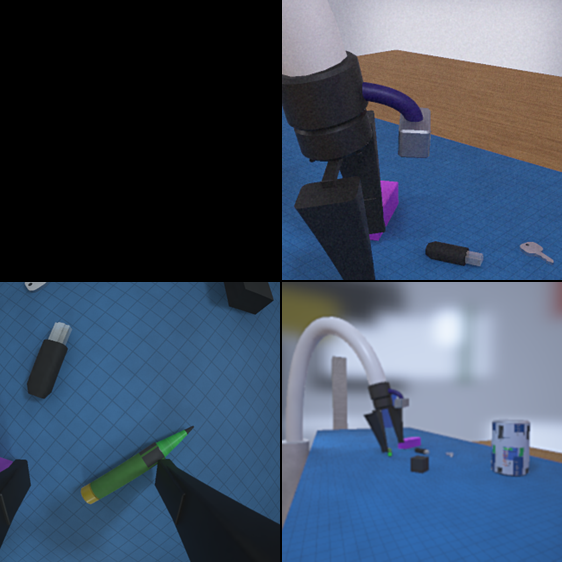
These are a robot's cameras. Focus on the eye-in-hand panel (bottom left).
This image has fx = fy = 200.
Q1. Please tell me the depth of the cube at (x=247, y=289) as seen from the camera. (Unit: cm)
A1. 10.9 centimeters.

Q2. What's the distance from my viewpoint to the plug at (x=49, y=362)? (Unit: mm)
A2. 113 millimeters.

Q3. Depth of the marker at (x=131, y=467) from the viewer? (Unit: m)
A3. 0.122 meters.

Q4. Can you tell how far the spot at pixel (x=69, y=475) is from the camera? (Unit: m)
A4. 0.132 meters.

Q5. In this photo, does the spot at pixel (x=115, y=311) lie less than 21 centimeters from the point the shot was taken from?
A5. Yes.

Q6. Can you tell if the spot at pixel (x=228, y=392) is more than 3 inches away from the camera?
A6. Yes.

